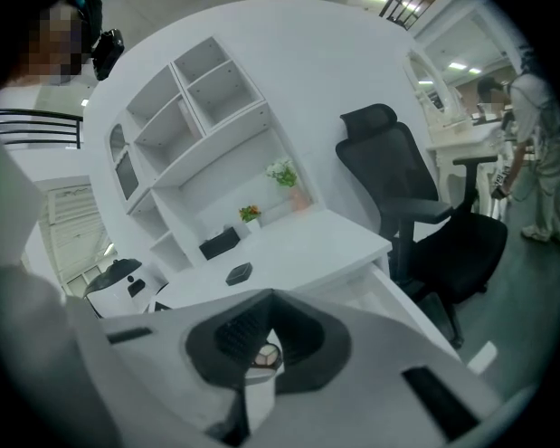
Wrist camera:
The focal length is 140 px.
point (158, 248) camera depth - 26.9 in
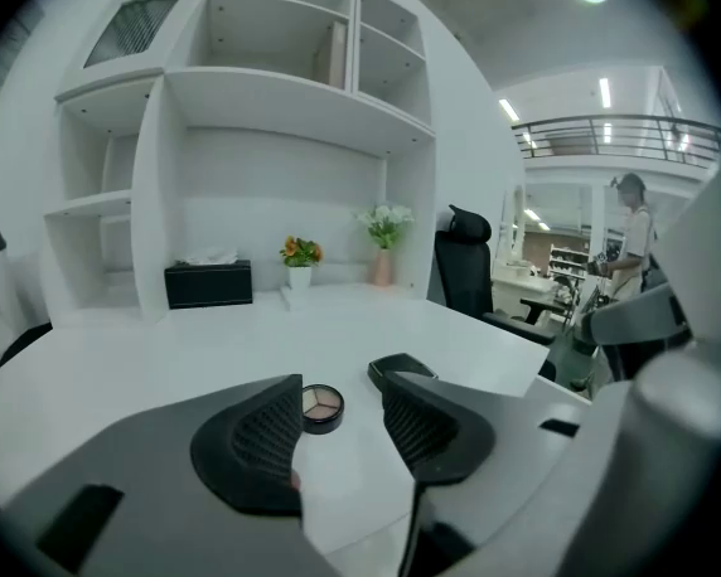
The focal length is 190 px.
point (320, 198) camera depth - 23.0 in
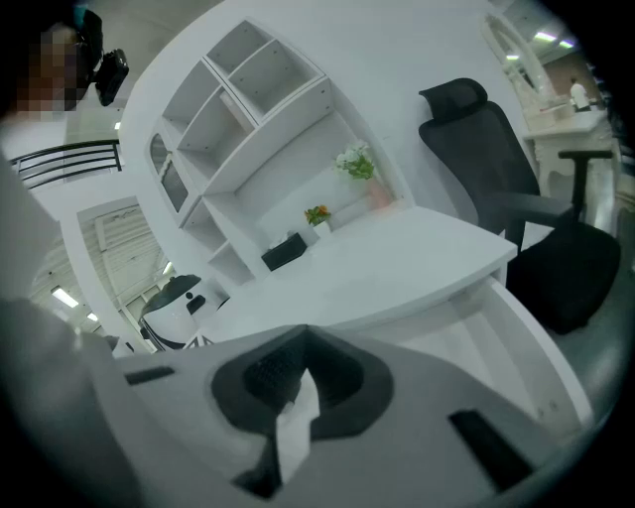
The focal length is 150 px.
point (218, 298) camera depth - 42.2 in
